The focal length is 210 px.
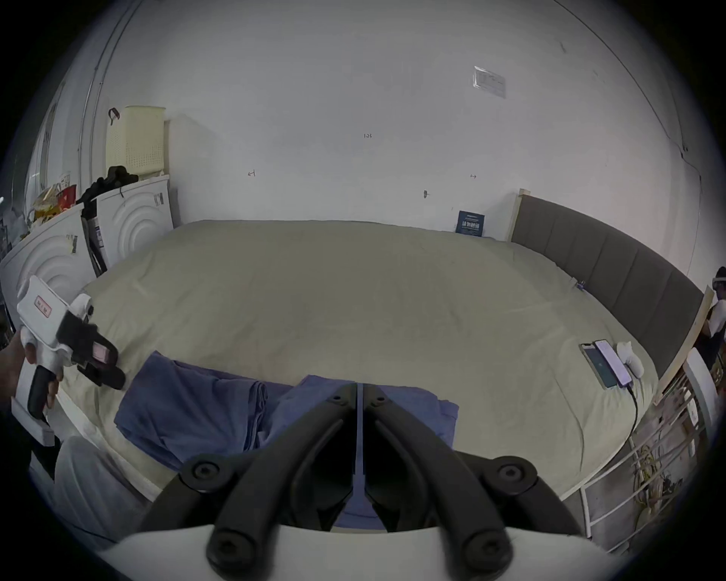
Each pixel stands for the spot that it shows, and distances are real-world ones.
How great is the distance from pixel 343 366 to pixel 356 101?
119.3 centimetres

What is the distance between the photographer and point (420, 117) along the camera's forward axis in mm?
854

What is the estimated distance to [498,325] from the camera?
0.398m

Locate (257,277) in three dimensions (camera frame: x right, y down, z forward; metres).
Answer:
(-0.261, -0.033, 0.491)

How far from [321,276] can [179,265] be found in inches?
19.34

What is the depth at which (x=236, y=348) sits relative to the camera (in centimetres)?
29.8

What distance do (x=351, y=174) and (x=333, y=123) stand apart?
29.8 cm

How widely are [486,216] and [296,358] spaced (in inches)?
50.80

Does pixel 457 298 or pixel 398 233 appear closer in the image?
pixel 457 298

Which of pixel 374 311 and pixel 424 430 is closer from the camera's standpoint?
pixel 424 430

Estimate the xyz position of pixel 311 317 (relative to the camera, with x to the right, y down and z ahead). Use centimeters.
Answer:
(-9.4, 4.9, 38.0)

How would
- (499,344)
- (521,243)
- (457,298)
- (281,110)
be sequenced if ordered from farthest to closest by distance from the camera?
(521,243)
(281,110)
(457,298)
(499,344)

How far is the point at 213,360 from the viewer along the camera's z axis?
0.881 ft

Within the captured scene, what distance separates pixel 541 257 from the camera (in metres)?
0.780

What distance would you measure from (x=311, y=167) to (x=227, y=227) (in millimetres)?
535

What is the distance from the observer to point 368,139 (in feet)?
3.036

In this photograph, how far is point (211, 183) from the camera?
1002mm

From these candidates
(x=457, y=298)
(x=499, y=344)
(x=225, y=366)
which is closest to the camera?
(x=225, y=366)

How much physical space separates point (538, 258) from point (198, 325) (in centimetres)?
122.5

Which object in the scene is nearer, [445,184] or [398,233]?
[398,233]

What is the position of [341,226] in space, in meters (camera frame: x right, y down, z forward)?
(-0.100, -0.298, 0.968)

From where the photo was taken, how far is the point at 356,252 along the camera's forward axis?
673 mm

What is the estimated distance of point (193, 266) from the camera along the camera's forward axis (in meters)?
0.521
